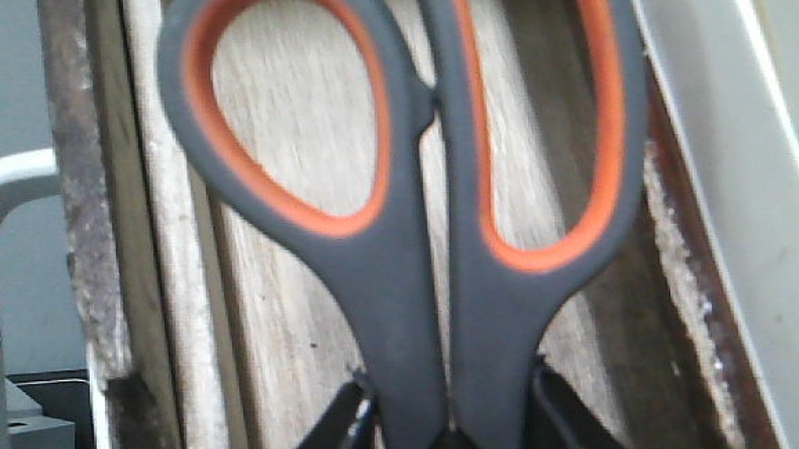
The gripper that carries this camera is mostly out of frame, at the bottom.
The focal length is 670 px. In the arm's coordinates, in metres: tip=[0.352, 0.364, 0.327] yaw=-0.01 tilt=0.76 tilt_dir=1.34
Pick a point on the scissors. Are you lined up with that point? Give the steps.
Scissors: at (404, 329)
Where the gripper would land if lowered vertically: (451, 429)
Gap right in the picture ≈ -0.011 m
Gap up in the picture ≈ 0.013 m
Picture right, in the arm's axes = (cos(yaw), sin(yaw)) = (cos(-0.01), sin(-0.01)) = (1.000, -0.010)
Picture up, in the arm's axes = (-sin(yaw), cos(yaw)) = (0.010, 1.000)
Move = gap right · picture right + gap up · picture up = -0.011 · (1.000, -0.010) + 0.013 · (0.010, 1.000) = (-0.011, 0.013) m
Target = tip + move = (0.352, 0.364) + (-0.011, 0.013) = (0.341, 0.377) m
Distance to move = √((-0.011)² + 0.013²) = 0.017 m
Lined up (within 0.02 m)? 0.017 < 0.02, so yes
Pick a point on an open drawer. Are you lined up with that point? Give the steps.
Open drawer: at (297, 109)
Where the gripper would land if lowered vertically: (451, 429)
Gap right in the picture ≈ -0.031 m
Gap up in the picture ≈ 0.109 m
Picture right, in the arm's axes = (cos(yaw), sin(yaw)) = (cos(-0.01), sin(-0.01)) = (1.000, -0.010)
Picture up, in the arm's axes = (-sin(yaw), cos(yaw)) = (0.010, 1.000)
Move = gap right · picture right + gap up · picture up = -0.031 · (1.000, -0.010) + 0.109 · (0.010, 1.000) = (-0.030, 0.109) m
Target = tip + move = (0.352, 0.364) + (-0.030, 0.109) = (0.322, 0.473) m
Distance to move = √((-0.030)² + 0.109²) = 0.113 m
Lined up (within 0.02 m)? 0.113 ≥ 0.02, so no
